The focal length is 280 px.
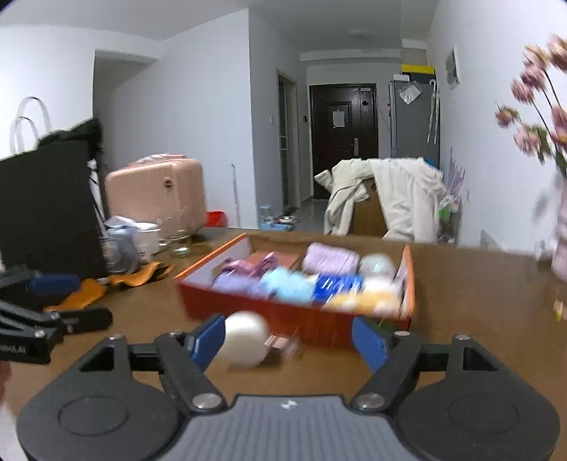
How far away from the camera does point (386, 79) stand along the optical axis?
396.5cm

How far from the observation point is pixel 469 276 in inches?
18.95

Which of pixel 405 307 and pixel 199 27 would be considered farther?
pixel 199 27

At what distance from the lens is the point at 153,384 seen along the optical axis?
9.86 inches

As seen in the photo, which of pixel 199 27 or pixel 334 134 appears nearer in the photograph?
pixel 199 27

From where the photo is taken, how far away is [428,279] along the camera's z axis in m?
0.48

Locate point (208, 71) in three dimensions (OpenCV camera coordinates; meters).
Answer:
(-0.867, -1.861, 2.768)

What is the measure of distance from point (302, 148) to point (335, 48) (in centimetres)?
185.6

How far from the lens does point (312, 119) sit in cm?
465.8

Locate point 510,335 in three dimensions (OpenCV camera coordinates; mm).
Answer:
(340, 148, 290)

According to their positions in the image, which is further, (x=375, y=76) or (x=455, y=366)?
(x=375, y=76)

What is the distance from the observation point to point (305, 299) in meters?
0.39

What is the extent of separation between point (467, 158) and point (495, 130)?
591 mm

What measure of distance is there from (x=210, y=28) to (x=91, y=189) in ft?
10.40

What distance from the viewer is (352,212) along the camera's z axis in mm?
1223

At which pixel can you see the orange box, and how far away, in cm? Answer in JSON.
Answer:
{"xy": [297, 317], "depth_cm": 32.3}

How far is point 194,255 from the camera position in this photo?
2.201 ft

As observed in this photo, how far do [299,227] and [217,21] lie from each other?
2796 mm
